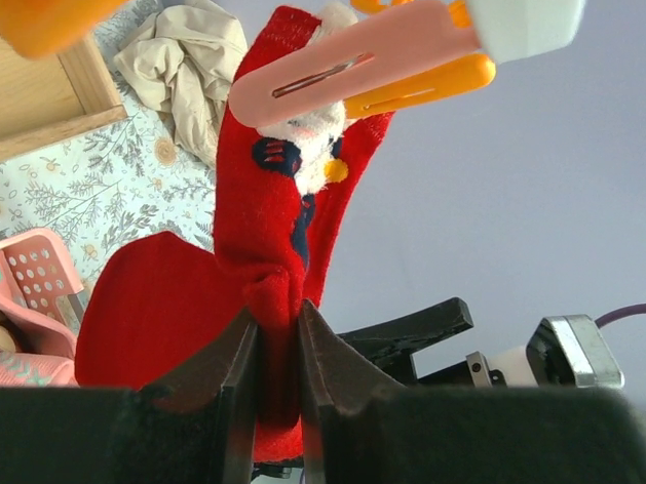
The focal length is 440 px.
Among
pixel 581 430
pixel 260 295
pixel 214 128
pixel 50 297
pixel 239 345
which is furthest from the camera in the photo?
pixel 214 128

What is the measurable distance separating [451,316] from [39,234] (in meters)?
0.326

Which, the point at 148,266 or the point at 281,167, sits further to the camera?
the point at 148,266

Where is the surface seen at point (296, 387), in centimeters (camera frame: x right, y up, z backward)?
(-0.8, -4.1, -12.4)

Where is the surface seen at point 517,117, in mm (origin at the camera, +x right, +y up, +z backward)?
(265, 171, -627)

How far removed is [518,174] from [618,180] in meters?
0.121

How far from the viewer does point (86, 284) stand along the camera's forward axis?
0.467 metres

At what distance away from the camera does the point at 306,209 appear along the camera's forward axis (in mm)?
146

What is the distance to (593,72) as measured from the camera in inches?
22.66

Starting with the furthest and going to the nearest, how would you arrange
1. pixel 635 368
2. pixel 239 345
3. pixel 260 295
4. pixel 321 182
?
pixel 635 368 → pixel 321 182 → pixel 260 295 → pixel 239 345

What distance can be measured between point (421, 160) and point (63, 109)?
49.6 cm

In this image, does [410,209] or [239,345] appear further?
[410,209]

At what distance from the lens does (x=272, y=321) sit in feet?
0.398

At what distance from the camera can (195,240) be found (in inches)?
25.37

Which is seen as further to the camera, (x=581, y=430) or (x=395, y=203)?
(x=395, y=203)

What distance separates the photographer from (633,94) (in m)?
0.571

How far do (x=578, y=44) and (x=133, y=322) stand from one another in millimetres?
623

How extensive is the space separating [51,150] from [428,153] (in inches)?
20.12

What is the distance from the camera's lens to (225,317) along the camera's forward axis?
15.3 centimetres

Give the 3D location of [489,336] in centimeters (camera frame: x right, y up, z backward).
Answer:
(28.9, -16.7, -79.3)

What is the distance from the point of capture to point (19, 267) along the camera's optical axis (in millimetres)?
378

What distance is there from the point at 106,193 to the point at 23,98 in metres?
0.130

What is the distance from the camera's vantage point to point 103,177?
507 mm
